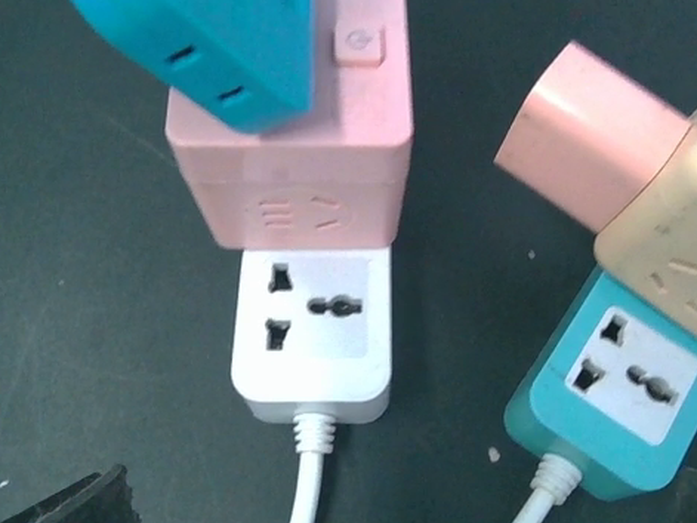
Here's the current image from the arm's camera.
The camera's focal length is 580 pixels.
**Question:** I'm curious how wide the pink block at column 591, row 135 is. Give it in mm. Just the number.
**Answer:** 40

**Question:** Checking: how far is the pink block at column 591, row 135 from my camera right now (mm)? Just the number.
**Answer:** 160

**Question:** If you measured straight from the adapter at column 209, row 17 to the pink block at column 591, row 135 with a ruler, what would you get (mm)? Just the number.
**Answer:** 106

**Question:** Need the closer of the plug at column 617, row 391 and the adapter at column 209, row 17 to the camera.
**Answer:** adapter

